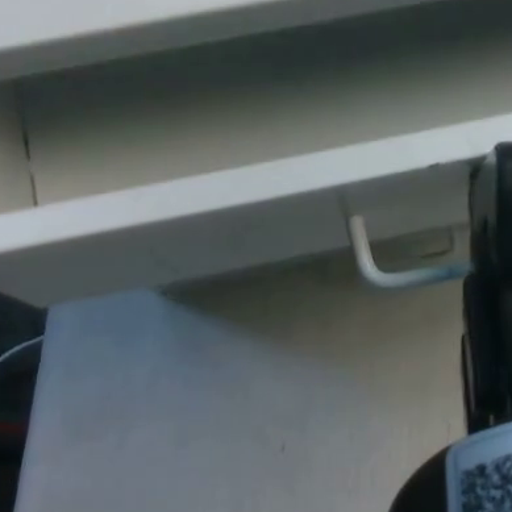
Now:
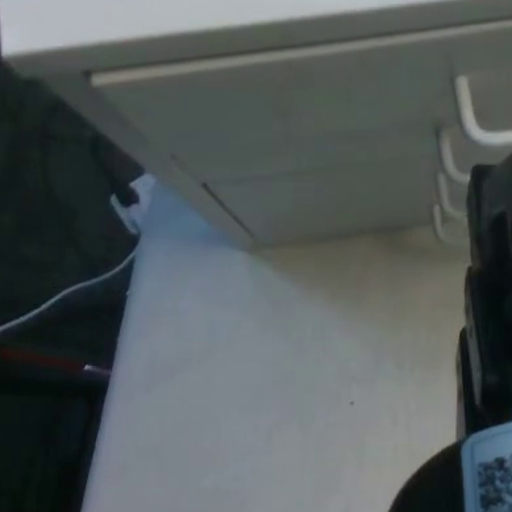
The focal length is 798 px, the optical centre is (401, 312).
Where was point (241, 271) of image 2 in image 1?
[160, 316]
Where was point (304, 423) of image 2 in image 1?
[235, 471]
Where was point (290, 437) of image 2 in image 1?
[220, 488]
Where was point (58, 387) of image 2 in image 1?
out of view
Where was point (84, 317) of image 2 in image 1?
[29, 379]
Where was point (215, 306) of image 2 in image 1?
[133, 354]
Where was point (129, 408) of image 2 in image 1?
[46, 470]
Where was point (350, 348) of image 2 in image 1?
[280, 388]
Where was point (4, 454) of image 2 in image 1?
out of view
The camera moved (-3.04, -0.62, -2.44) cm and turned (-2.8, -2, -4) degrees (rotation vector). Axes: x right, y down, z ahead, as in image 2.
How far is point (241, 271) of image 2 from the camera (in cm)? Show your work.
Same point in image 1: (160, 316)
Lens distortion: small
With the camera's turn undone = (160, 316) rotated by (2.8, 2, 4) degrees = (191, 261)
Disparity in x = 191 - 241 = -50 px
Pixels from centre = 191 - 401 = -210 px
Depth = (focal length * move right - pixels from centre * move ahead) / disparity = (798 * (-3.04) - (-210) * (-2.44)) / (-50) = (-2425.92 - 512.4) / (-50) = -2938.32 / (-50) = 58.8 cm
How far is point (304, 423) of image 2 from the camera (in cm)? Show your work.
Same point in image 1: (235, 471)
Lens distortion: small
With the camera's turn undone = (235, 471) rotated by (2.8, 2, 4) degrees = (256, 419)
Disparity in x = 256 - 304 = -48 px
Pixels from centre = 256 - 401 = -145 px
Depth = (focal length * move right - pixels from centre * move ahead) / disparity = (798 * (-3.04) - (-145) * (-2.44)) / (-48) = (-2425.92 - 353.8) / (-48) = -2779.72 / (-48) = 57.9 cm
